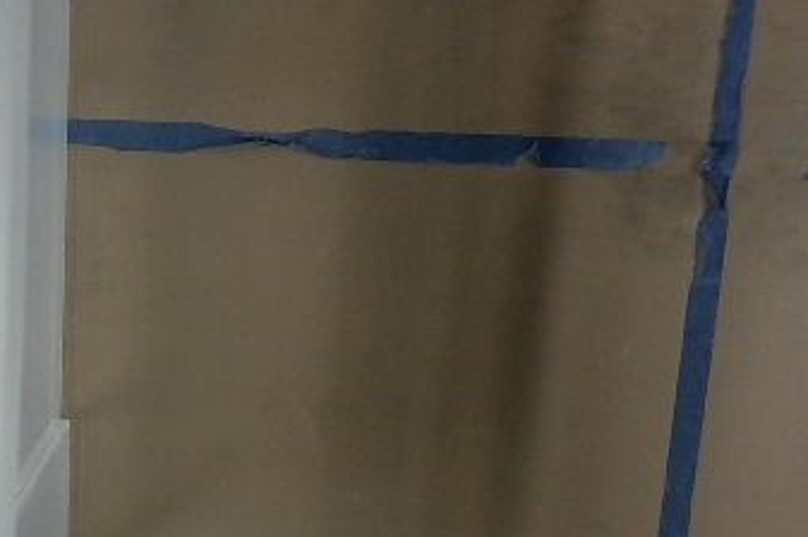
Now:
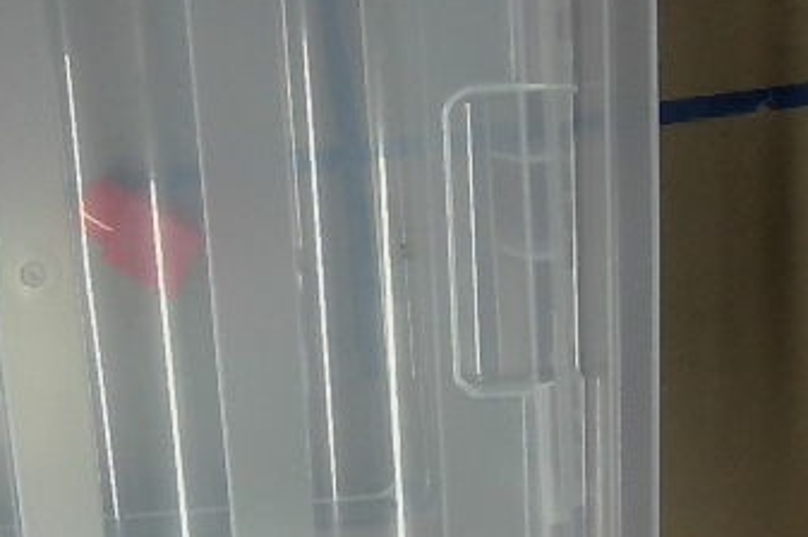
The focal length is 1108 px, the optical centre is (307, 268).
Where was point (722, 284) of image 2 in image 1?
[442, 378]
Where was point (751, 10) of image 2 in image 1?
[524, 30]
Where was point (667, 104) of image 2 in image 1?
[399, 135]
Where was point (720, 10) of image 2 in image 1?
[483, 23]
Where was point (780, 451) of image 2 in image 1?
out of view
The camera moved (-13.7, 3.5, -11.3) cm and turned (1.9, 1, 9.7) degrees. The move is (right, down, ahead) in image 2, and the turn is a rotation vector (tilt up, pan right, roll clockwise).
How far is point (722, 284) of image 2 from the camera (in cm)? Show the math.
In image 1: (442, 378)
Lens distortion: small
With the camera's turn undone = (442, 378) rotated by (-1.9, -1, -9.7) degrees = (443, 392)
Shift in x = 443 − 722 = -279 px
Pixels from centre = 443 − 307 = 136 px
Depth = (focal length × move right − pixels from centre × move ahead) ÷ shift = (1108 × (-13.7) − 136 × (-11.3)) ÷ (-279) = (-15179.6 − (-1536.8)) ÷ (-279) = -13642.8 ÷ (-279) = 48.9 cm
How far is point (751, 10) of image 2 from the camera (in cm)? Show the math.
In image 1: (524, 30)
Lens distortion: small
With the camera's turn undone = (524, 30) rotated by (-1.9, -1, -9.7) degrees = (463, 38)
Shift in x = 463 − 751 = -288 px
Pixels from centre = 463 − 307 = 156 px
Depth = (focal length × move right − pixels from centre × move ahead) ÷ shift = (1108 × (-13.7) − 156 × (-11.3)) ÷ (-288) = (-15179.6 − (-1762.8)) ÷ (-288) = -13416.8 ÷ (-288) = 46.6 cm
